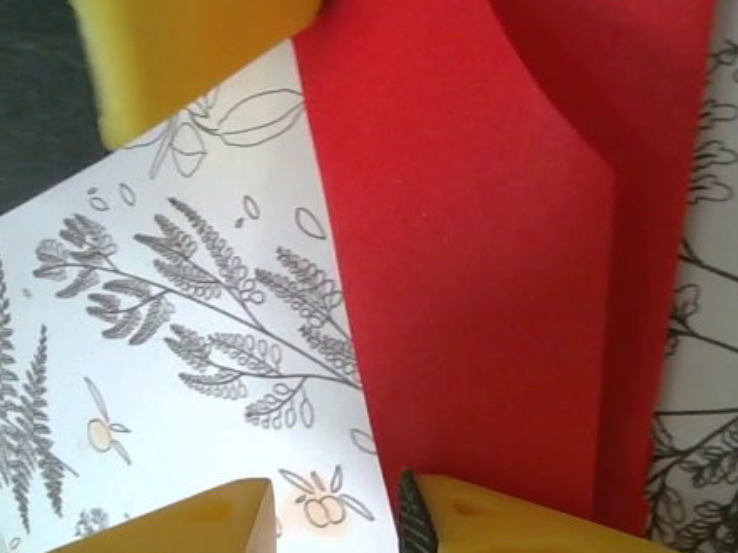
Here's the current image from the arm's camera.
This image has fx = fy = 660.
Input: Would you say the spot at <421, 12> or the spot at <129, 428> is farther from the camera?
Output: I think the spot at <129, 428>.
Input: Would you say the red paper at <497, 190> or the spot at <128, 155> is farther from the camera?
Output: I think the spot at <128, 155>.
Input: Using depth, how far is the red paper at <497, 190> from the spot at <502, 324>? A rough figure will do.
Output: My estimate is 18 mm.
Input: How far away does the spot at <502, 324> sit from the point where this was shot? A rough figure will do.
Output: Roughly 88 mm.
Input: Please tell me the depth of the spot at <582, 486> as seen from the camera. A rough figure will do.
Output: Somewhere near 86 mm.
